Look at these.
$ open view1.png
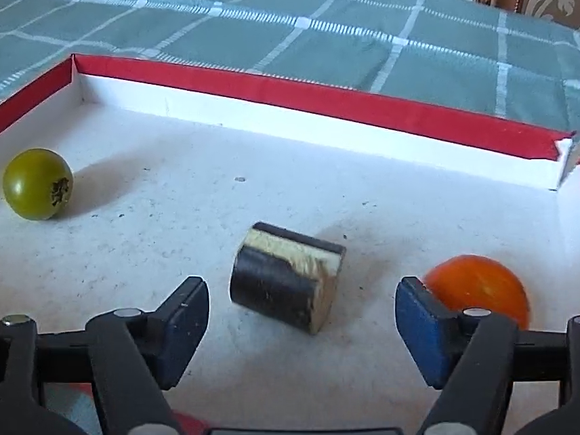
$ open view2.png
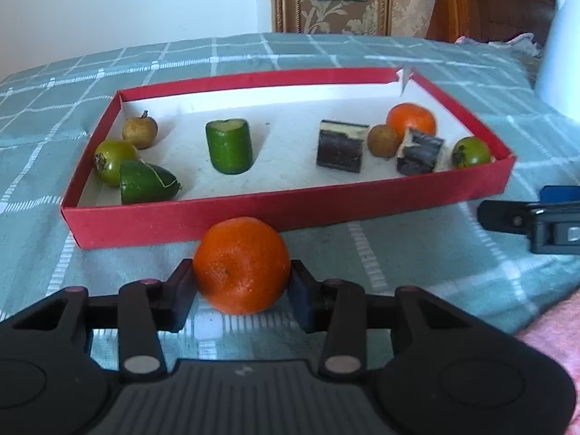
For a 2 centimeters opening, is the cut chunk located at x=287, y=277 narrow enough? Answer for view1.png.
no

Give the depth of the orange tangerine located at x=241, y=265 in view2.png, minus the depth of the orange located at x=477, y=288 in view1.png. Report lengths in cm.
-3.5 centimeters

